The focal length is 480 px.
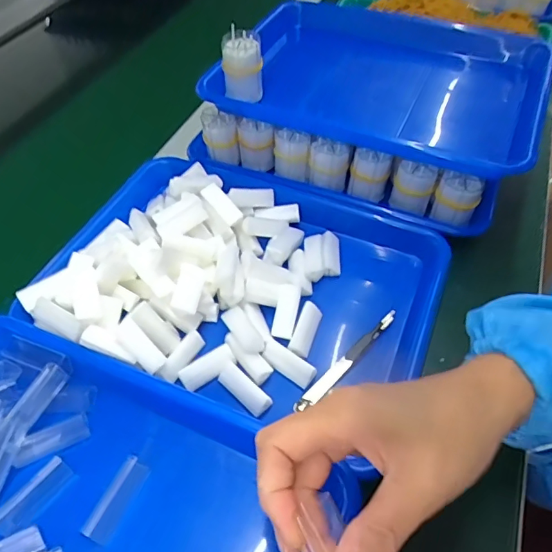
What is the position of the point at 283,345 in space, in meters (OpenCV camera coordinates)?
(0.006, 0.057, 0.399)

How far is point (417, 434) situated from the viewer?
222 mm

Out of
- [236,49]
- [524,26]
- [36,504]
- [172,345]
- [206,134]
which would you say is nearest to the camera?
[36,504]

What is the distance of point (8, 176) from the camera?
1.02 m

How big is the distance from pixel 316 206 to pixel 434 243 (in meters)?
0.12

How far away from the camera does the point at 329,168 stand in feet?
1.57

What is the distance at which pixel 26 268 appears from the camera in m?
1.08

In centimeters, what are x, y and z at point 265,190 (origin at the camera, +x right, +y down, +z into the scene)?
(-1.1, -8.6, 48.2)

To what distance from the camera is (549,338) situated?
0.26 meters

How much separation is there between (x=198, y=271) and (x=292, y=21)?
40.3 centimetres

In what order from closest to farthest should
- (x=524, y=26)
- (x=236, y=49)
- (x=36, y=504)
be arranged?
(x=36, y=504)
(x=236, y=49)
(x=524, y=26)

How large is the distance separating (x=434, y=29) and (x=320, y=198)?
0.27 m

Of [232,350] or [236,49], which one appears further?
[236,49]

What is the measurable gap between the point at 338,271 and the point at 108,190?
0.93 meters

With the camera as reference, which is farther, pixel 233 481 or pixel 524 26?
pixel 524 26

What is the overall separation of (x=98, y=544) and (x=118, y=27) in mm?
1060

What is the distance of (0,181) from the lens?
3.327 ft

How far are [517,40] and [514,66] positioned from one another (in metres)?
0.03

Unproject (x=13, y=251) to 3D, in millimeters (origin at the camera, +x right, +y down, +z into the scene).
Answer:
(-582, -53, 1064)

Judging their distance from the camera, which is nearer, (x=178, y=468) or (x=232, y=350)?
(x=178, y=468)

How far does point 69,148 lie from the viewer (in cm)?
114.3

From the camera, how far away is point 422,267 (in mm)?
460

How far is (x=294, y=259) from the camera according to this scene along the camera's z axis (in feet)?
1.49
